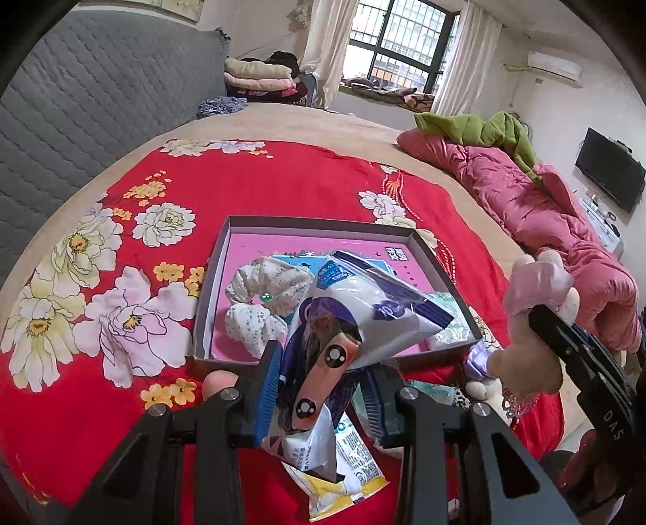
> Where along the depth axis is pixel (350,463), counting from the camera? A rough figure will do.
Its depth is about 0.16 m.
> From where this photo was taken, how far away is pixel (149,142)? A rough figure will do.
That's 0.58 m.
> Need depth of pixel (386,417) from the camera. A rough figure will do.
0.07 m.
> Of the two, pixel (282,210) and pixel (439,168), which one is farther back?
Pixel (439,168) is deeper.
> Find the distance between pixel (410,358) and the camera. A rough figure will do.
Maybe 0.21 m.
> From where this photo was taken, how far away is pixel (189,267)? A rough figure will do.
Depth: 0.27 m.
